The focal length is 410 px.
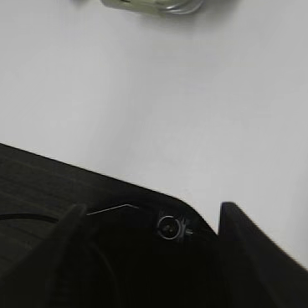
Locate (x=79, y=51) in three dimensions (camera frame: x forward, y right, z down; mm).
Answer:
(350, -63, -88)

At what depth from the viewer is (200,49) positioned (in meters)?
0.314

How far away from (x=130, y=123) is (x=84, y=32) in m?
0.090

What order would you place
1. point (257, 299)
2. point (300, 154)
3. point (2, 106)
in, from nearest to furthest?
1. point (257, 299)
2. point (300, 154)
3. point (2, 106)

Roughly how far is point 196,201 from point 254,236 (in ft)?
0.697

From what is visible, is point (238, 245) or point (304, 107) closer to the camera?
point (238, 245)

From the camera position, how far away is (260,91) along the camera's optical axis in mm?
297

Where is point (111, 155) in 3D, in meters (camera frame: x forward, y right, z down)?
(0.335, -0.035, 0.002)

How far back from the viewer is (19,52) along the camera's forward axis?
370 millimetres

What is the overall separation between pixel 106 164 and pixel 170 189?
2.31 inches

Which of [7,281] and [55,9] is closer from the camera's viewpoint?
[7,281]

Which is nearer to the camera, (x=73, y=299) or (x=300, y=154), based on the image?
(x=73, y=299)

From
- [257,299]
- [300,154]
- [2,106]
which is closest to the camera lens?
[257,299]

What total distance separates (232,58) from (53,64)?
15.6cm

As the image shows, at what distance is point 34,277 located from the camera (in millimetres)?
82

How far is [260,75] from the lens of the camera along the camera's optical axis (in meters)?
0.298

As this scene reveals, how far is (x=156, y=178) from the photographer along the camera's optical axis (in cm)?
32.1

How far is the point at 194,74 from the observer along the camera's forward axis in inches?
12.39

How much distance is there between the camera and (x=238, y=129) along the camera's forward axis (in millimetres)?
302

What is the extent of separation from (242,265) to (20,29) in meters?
0.341

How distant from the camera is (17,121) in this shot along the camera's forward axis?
1.205ft

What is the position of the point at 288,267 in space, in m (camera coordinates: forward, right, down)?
(0.085, 0.028, 0.023)
